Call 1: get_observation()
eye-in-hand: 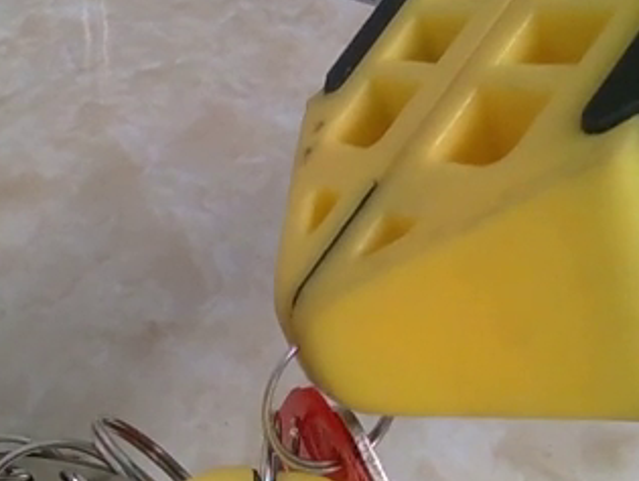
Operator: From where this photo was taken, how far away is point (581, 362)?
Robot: 0.081 m
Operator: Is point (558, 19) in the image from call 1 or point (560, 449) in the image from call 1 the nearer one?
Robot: Point (558, 19) in the image from call 1
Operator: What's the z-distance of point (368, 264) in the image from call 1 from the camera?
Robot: 0.081 m
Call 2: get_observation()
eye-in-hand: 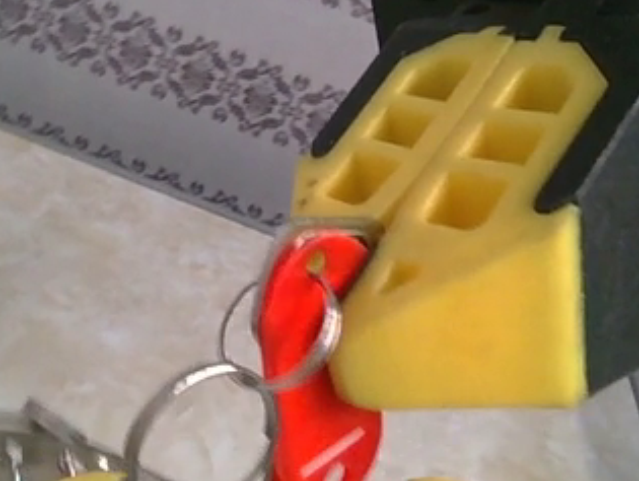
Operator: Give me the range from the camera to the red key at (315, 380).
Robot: 0.117 m
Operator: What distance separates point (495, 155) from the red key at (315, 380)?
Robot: 0.044 m
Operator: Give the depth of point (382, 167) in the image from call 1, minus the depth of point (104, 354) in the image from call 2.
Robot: -0.391 m
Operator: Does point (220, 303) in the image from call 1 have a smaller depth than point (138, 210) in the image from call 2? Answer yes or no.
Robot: Yes
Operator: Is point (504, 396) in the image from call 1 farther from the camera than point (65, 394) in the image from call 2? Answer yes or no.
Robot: No
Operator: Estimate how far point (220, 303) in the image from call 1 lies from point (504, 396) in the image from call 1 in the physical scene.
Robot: 0.317 m
